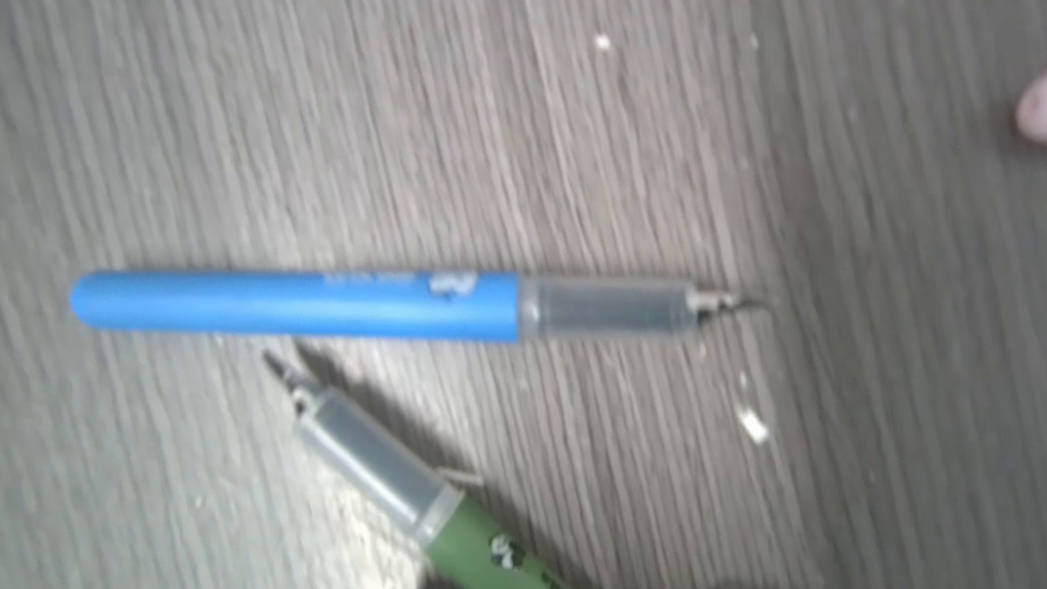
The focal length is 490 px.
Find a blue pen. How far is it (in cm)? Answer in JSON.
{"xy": [304, 301], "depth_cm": 8.7}
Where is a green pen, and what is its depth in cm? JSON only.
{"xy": [480, 545], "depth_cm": 9.0}
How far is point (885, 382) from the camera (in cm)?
9.4
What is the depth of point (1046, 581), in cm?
9.6
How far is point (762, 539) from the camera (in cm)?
9.6
